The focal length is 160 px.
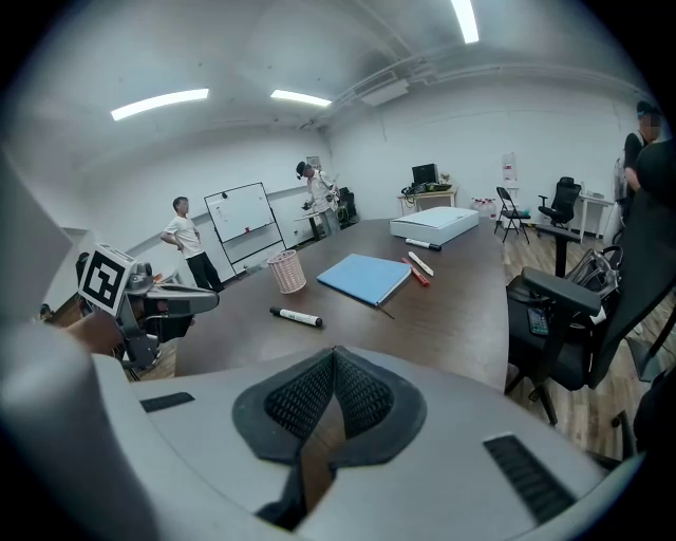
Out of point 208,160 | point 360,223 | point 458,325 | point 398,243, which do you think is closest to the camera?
point 458,325

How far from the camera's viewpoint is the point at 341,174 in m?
4.259

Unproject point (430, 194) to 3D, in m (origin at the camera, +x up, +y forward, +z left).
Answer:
(1.196, 2.282, -1.530)

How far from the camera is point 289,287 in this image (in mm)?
432

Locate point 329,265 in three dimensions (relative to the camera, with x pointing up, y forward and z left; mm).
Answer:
(6, 545, 30)

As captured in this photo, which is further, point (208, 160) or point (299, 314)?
point (208, 160)

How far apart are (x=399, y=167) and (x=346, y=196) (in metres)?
1.615

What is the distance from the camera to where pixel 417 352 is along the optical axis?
0.193m

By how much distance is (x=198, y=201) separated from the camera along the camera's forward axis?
2287 mm

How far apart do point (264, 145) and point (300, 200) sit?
5.210 feet

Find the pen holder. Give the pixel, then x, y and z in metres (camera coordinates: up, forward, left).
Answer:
(285, 272), at (-0.013, 0.412, 0.138)

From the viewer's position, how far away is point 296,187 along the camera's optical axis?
368.0 centimetres

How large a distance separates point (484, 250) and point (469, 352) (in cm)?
36.4

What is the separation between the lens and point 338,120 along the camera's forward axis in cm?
347.0

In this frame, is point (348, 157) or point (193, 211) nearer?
point (193, 211)

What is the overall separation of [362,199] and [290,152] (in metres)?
2.245

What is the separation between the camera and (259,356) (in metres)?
0.249

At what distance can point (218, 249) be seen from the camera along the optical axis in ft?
8.840
